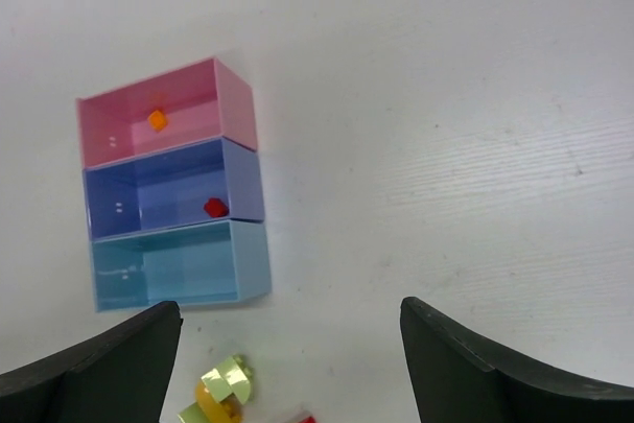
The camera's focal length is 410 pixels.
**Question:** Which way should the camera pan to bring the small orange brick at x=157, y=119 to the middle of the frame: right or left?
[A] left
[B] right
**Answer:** A

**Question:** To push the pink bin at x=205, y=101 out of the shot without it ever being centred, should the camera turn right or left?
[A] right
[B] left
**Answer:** A

